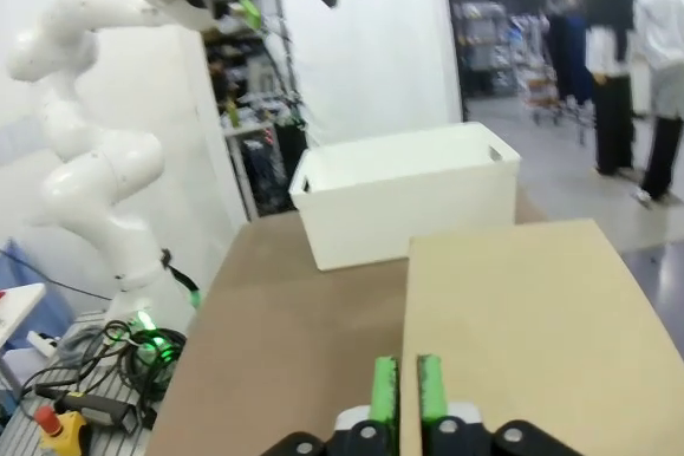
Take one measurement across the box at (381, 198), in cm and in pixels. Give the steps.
Actual size: about 32.9 cm
Opposite edges: (300, 213), (516, 175)
Apparent size = sqrt((516 - 300)^2 + (213 - 175)^2) = 219 px
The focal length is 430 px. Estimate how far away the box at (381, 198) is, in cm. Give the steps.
Distance from the camera = focal length * actual size / apparent size = 430 * 32.9 / 219 = 64.6 cm
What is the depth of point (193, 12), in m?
0.514
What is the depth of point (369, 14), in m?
2.014
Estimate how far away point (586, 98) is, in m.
3.933
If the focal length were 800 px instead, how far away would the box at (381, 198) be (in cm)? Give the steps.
Distance from the camera = focal length * actual size / apparent size = 800 * 32.9 / 219 = 120.2 cm
